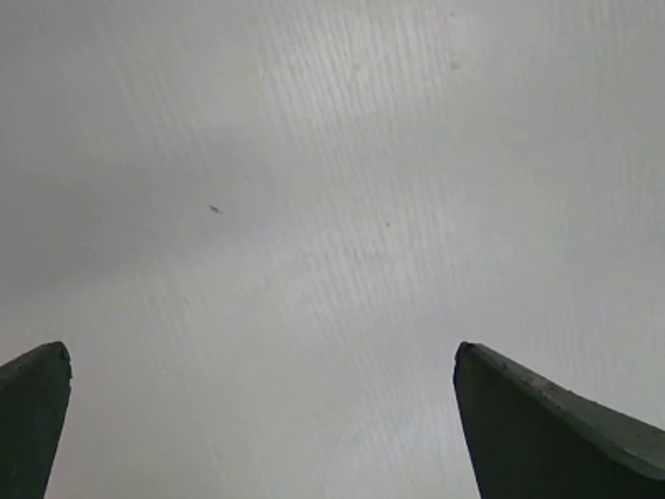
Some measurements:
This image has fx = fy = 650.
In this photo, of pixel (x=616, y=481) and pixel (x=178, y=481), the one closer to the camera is pixel (x=616, y=481).
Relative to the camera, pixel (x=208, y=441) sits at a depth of 36 cm.
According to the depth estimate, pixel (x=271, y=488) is 38 cm from the camera.
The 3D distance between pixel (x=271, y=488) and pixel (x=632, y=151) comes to 27 cm.
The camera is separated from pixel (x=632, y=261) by 39 cm.
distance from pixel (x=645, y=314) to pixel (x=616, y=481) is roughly 35 cm
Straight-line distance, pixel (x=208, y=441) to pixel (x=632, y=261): 26 cm.
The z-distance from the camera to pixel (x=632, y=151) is 36 cm.
